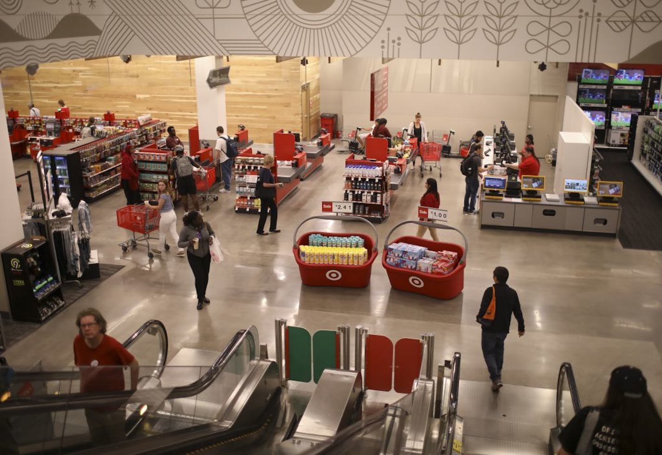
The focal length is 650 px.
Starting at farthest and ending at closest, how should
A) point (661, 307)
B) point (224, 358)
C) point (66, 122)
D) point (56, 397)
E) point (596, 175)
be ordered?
point (66, 122) → point (596, 175) → point (661, 307) → point (224, 358) → point (56, 397)

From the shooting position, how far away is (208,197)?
47.3 feet

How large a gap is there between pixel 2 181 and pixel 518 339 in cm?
723

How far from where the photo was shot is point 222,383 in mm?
5609

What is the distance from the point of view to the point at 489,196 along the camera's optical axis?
12805mm

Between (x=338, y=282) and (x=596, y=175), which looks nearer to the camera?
(x=338, y=282)

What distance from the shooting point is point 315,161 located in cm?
1747

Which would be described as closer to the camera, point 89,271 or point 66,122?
point 89,271

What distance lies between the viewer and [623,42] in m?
6.71

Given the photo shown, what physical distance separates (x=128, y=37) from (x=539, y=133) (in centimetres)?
1422

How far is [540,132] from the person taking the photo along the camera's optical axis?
63.3 feet

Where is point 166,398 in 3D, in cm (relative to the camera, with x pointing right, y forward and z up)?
(-120, 474, -125)

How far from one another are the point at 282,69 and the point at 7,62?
1294 cm

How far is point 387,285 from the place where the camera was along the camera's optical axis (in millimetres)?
10102

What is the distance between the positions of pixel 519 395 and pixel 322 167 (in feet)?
38.2

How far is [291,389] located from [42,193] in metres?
5.48

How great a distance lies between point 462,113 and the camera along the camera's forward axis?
19453 millimetres

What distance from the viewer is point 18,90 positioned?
22375 mm

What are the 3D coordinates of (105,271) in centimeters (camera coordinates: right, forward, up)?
(-372, 1070, -72)

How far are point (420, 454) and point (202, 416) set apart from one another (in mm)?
1758

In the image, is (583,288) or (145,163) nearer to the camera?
(583,288)

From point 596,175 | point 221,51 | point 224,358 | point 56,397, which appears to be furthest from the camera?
point 596,175

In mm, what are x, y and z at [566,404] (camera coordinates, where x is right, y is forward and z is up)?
(2487, 6840, -1867)
